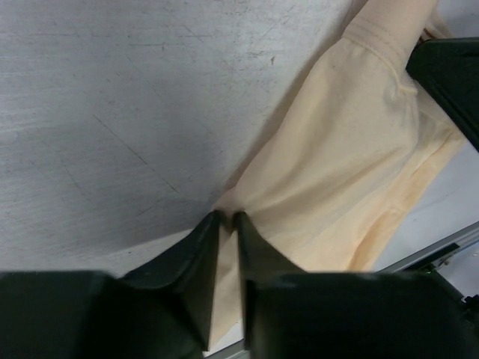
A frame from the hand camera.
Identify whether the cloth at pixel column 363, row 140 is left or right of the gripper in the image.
Right
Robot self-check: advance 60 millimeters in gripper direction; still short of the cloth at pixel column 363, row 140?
No
